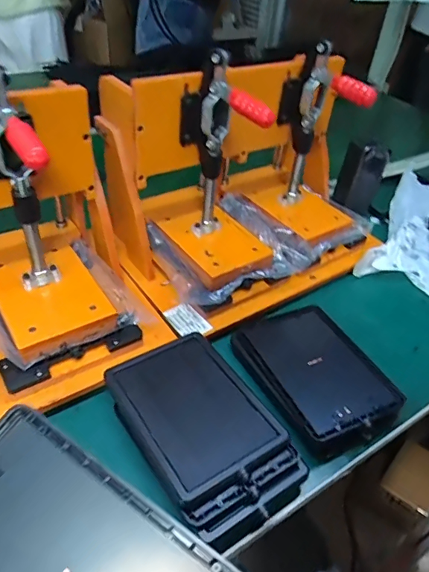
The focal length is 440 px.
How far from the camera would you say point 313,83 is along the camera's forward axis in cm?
56.0

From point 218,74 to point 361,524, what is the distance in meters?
1.093

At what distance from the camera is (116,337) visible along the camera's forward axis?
479 mm

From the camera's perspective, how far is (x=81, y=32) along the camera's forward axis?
1.940 m

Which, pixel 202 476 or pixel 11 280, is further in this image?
pixel 11 280

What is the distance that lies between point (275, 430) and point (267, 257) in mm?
237

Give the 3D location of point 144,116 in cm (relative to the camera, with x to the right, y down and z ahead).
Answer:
(-7.7, -18.6, 48.3)

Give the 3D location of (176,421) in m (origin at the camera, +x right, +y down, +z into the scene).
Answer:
(-0.036, 0.128, 0.413)

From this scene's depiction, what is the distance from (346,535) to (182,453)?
2.989 ft

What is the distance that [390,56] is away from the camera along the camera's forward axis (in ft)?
4.466

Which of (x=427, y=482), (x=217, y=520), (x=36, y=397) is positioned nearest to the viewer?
(x=217, y=520)

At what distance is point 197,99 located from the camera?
497 mm

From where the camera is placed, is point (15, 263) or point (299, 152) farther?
point (299, 152)

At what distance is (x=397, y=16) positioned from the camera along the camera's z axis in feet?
4.232

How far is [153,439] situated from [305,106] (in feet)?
1.484

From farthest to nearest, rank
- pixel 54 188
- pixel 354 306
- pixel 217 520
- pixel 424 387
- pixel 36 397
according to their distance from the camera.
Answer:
pixel 354 306
pixel 424 387
pixel 54 188
pixel 36 397
pixel 217 520

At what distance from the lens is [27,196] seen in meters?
0.418

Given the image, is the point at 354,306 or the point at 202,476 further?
the point at 354,306

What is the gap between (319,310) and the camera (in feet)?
1.812

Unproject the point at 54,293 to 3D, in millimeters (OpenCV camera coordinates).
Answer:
(-176, 9, 486)

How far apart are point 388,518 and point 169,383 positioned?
0.928 meters

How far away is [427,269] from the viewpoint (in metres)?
0.655

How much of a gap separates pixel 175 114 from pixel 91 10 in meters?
1.775
